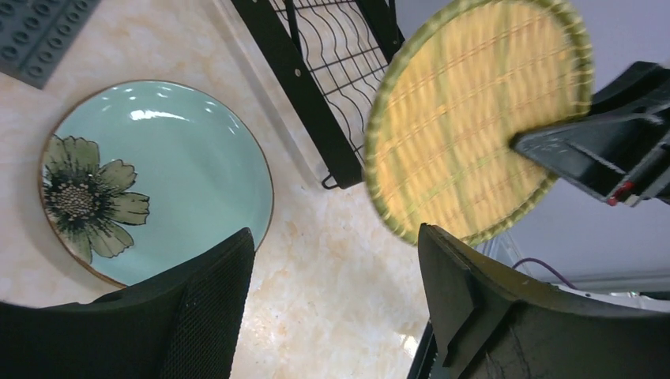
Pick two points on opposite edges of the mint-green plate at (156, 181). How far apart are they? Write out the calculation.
Real size ≈ 19.2 cm
Edge pixels: (44, 208), (257, 145)
Size in the image = √((257 - 44)² + (208 - 145)²) = 222 px
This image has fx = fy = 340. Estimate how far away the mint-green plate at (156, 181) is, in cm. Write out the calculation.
Depth = focal length · real size / size in the image = 340 · 19.2 / 222 = 29.4 cm
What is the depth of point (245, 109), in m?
0.41
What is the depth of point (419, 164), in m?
0.22
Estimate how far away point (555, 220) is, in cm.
77.9
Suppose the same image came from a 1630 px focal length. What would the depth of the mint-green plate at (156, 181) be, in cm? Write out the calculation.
Depth = focal length · real size / size in the image = 1630 · 19.2 / 222 = 141.0 cm
